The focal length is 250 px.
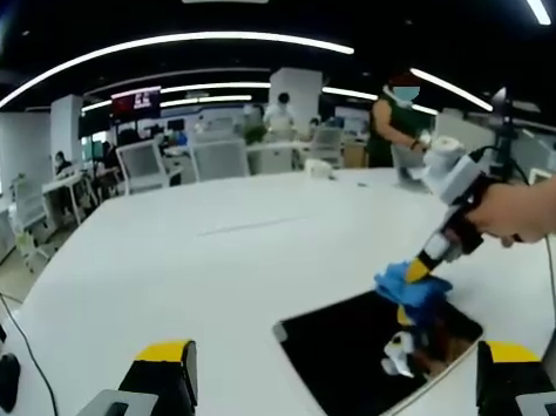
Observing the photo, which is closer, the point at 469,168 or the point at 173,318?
the point at 469,168

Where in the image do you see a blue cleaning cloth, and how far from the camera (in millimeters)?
[412,286], 288 millimeters

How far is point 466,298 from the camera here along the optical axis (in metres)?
0.27

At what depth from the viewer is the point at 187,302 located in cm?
32.1

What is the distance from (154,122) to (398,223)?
6004 millimetres

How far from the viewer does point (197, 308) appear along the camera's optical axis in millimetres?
309

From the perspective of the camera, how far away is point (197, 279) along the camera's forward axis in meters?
0.38

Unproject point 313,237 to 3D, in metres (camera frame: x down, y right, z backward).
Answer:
(0.061, 0.074, -0.512)

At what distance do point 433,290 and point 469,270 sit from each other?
158 mm

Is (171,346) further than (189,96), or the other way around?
(189,96)

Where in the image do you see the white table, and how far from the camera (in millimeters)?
(199,287), 356 millimeters

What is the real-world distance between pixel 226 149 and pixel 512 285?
1.84m

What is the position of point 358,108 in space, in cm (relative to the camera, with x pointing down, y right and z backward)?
(-244.4, 181.1, -544.6)

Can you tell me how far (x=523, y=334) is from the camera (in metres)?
0.17

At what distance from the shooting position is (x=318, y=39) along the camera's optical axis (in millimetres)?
3752

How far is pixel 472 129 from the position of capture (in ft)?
3.69

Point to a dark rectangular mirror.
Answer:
(352, 359)

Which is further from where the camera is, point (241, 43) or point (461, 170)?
point (241, 43)

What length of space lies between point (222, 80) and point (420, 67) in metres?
4.37

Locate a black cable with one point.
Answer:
[40, 370]

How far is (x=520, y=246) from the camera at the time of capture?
39.5cm
